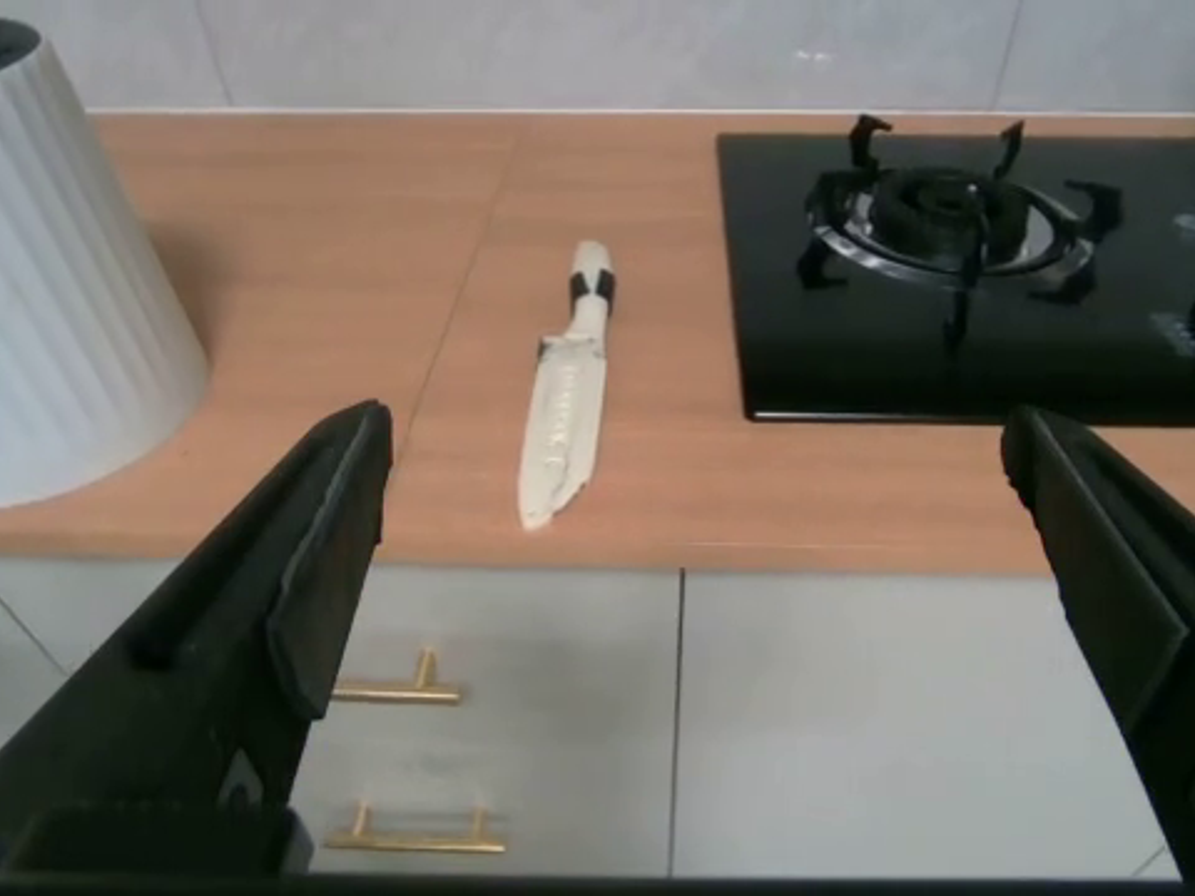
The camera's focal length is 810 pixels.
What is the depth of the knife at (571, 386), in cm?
47.6
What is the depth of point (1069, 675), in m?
0.482
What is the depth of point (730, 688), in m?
0.500
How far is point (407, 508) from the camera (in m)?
0.419
